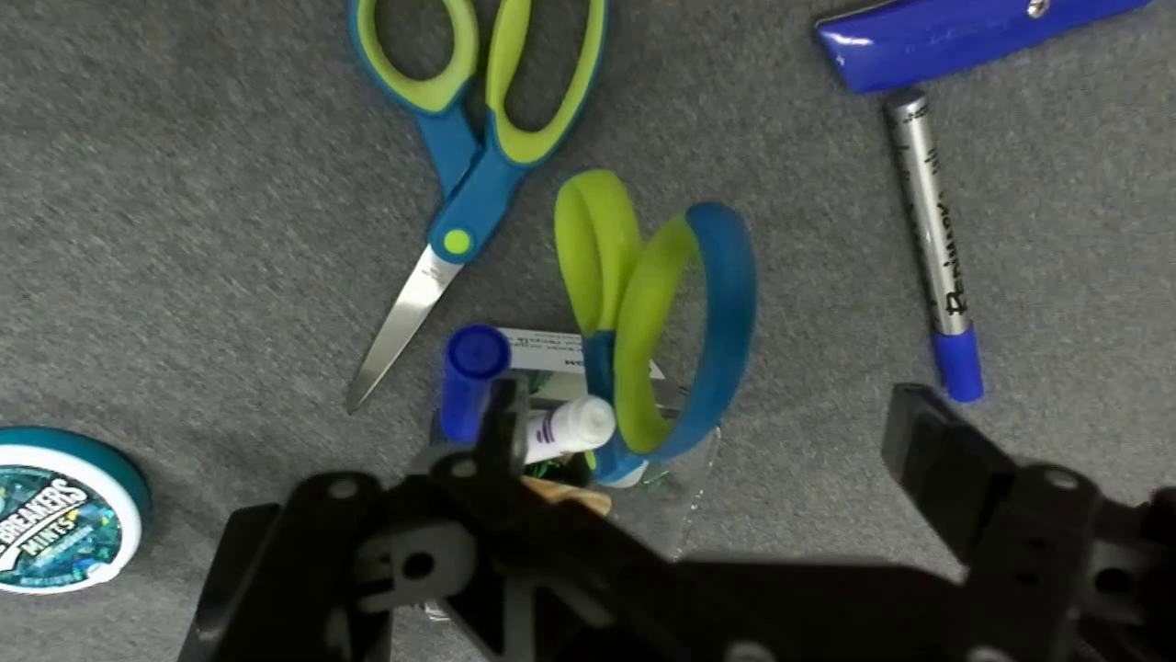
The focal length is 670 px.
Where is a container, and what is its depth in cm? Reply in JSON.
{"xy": [678, 507], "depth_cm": 35.9}
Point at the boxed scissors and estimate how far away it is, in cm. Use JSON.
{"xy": [730, 321], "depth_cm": 13.3}
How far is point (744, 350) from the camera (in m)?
0.138
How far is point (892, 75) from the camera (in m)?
0.260
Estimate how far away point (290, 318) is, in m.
0.274
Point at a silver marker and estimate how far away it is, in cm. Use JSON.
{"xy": [929, 202], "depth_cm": 28.9}
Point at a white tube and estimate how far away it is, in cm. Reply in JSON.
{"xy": [569, 430], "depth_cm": 19.6}
